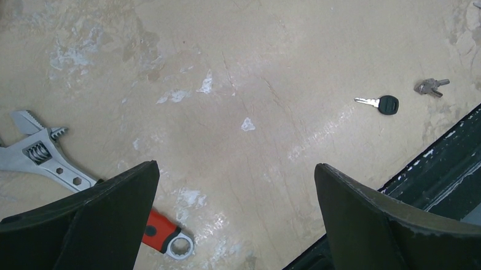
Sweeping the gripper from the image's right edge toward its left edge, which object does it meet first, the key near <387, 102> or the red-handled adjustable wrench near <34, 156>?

the key

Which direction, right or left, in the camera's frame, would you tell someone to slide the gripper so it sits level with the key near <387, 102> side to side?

right

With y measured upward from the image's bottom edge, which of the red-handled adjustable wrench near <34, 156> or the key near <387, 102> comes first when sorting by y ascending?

the red-handled adjustable wrench

